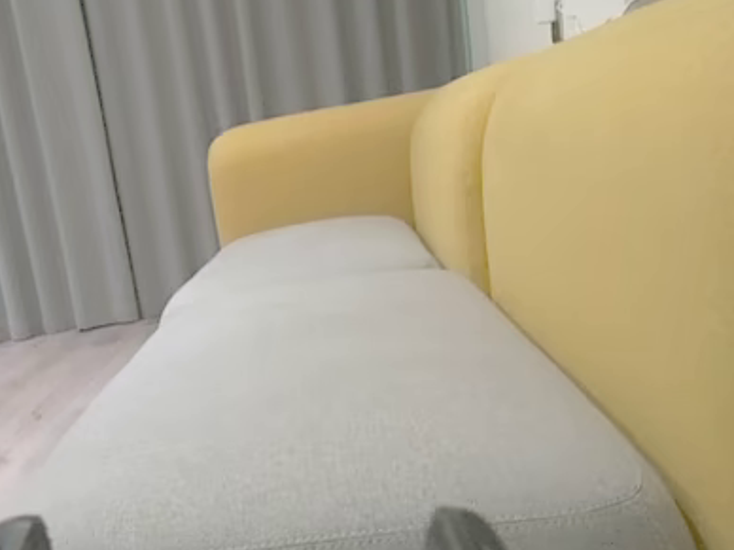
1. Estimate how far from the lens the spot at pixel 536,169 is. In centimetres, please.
roughly 125.2 cm
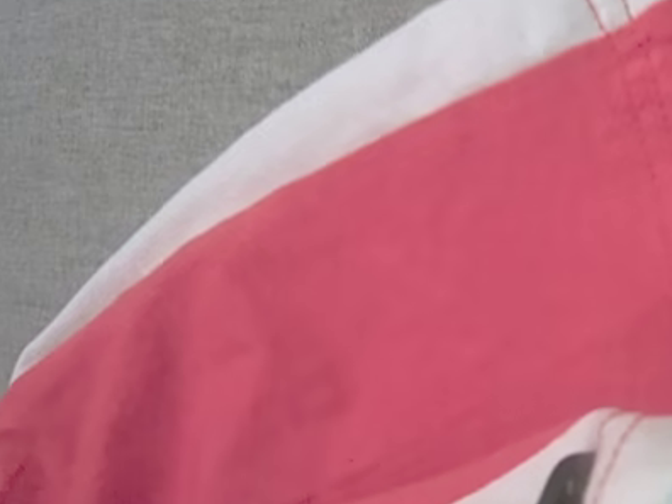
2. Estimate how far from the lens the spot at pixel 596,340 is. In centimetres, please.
roughly 14.6 cm
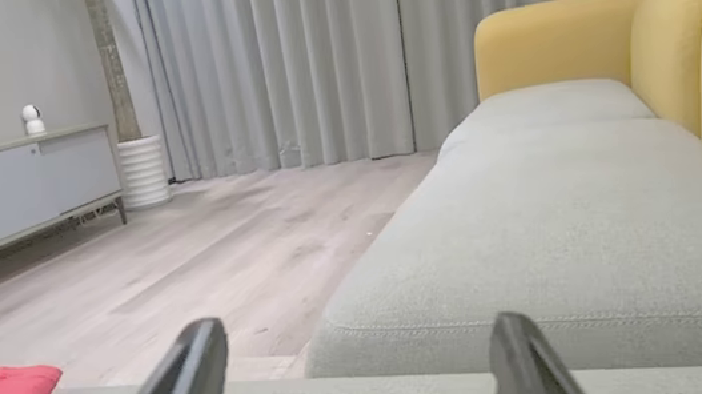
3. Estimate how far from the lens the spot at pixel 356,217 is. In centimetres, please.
roughly 262.6 cm
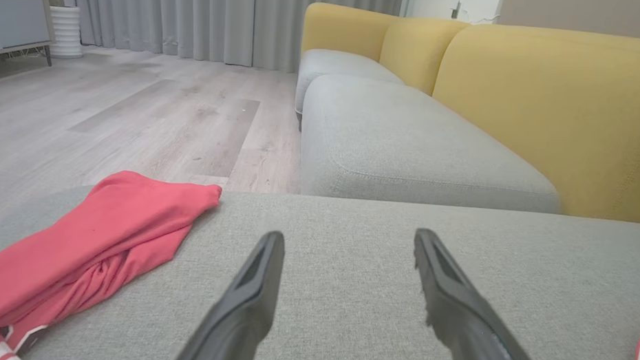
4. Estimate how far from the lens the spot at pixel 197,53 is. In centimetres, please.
roughly 358.7 cm
